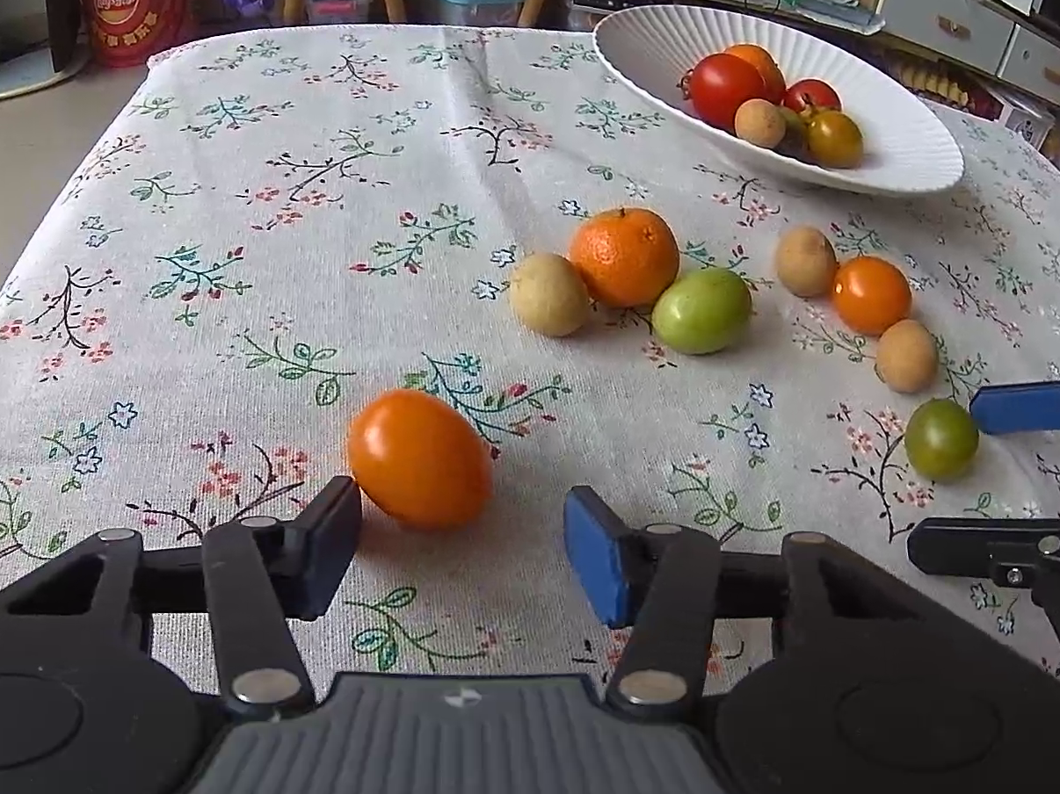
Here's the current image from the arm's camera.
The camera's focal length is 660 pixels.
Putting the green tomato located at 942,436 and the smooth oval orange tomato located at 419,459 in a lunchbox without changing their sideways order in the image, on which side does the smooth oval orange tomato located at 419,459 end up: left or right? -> Left.
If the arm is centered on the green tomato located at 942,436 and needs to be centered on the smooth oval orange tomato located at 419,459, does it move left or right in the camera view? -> Left.
